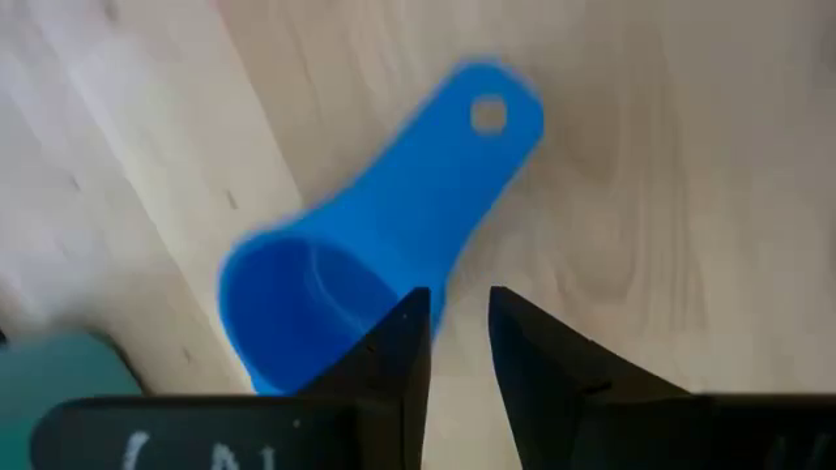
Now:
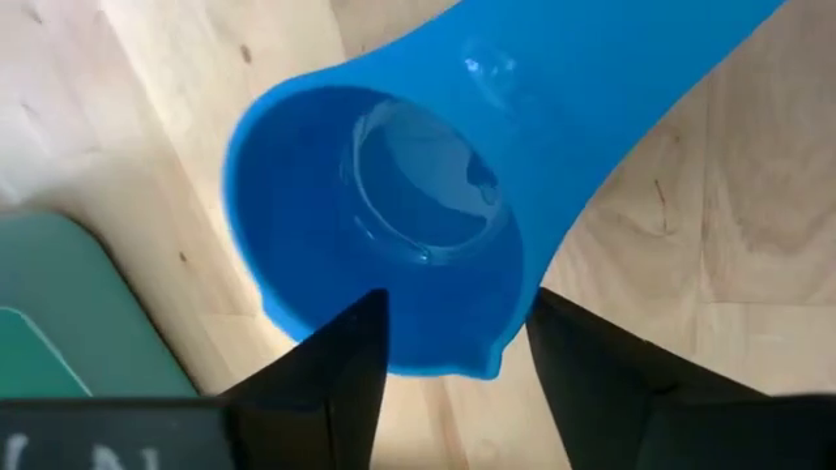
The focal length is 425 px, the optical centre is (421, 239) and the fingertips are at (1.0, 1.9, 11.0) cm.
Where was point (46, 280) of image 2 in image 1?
[74, 387]
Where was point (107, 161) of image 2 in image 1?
[124, 281]
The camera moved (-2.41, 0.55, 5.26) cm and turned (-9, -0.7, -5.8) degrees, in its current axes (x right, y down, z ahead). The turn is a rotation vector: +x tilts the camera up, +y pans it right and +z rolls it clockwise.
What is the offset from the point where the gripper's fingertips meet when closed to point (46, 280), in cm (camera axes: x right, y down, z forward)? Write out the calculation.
In image 1: (74, 387)
Lens distortion: small
Without the rotation = (74, 387) rotated by (9, 0.7, 5.8) degrees = (85, 281)
Disparity in x = 85 - 46 = 39 px
Pixels from centre = 85 - 421 = -336 px
Depth = (focal length · move right - pixels from centre · move ahead) / disparity = (425 · (-2.41) - (-336) · 5.26) / 39 = (-1024.25 - (-1767.36)) / 39 = 743.11 / 39 = 19.1 cm
Right of the camera ≈ -17.1 cm
Down from the camera ≈ 1.9 cm
Offset = (right, down, depth) - fingertips = (-17.1, 1.9, 19.1) - (1.0, 1.9, 11.0) = (-18.1, 0.0, 8.1) cm
Between the fingers? no
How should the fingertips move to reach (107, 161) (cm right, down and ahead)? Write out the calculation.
In image 1: (124, 281)
Lens distortion: small
Without the rotation = (124, 281) rotated by (9, 0.7, 5.8) degrees = (132, 184)
Disparity in x = 132 - 107 = 25 px
Pixels from centre = 132 - 421 = -289 px
Depth = (focal length · move right - pixels from centre · move ahead) / disparity = (425 · (-2.41) - (-289) · 5.26) / 25 = (-1024.25 - (-1520.14)) / 25 = 495.89 / 25 = 19.8 cm
Right of the camera ≈ -14.8 cm
Down from the camera ≈ -3.7 cm
Offset = (right, down, depth) - fingertips = (-14.8, -3.7, 19.8) - (1.0, 1.9, 11.0) = (-15.8, -5.6, 8.8) cm
Between the fingers? no
